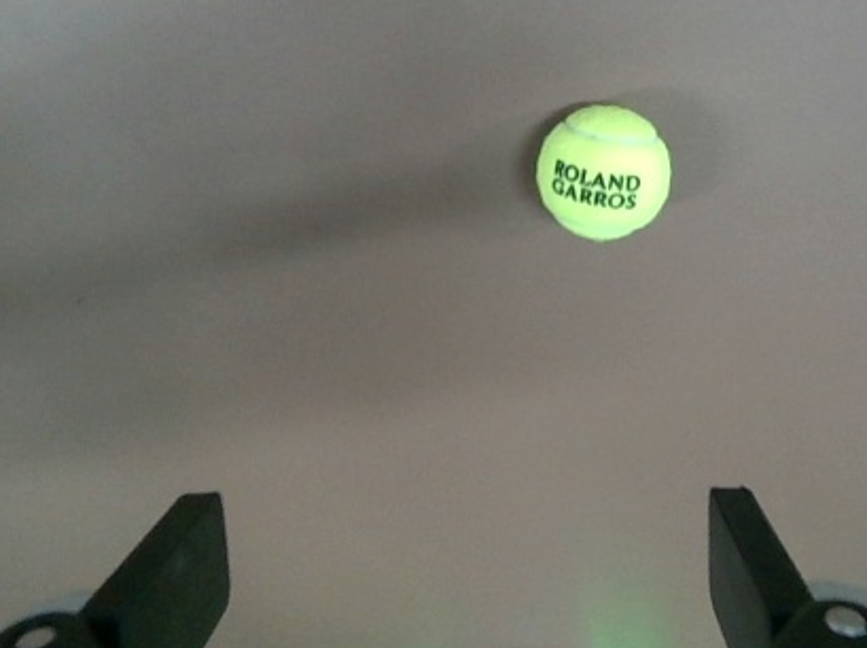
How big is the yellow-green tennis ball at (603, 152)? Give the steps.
Real size ≈ 6.8 cm
Opposite edges: (603, 104), (603, 240)
Size in pixels = 240 - 104 = 136 px
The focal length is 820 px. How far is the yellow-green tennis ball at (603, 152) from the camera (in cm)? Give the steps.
Distance = focal length × real size / size in pixels = 820 × 6.8 / 136 = 41.0 cm
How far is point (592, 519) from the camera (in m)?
0.561
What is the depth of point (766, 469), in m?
0.545
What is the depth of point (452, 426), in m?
0.527
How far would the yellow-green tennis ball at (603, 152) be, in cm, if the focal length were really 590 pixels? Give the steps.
Distance = focal length × real size / size in pixels = 590 × 6.8 / 136 = 29.5 cm
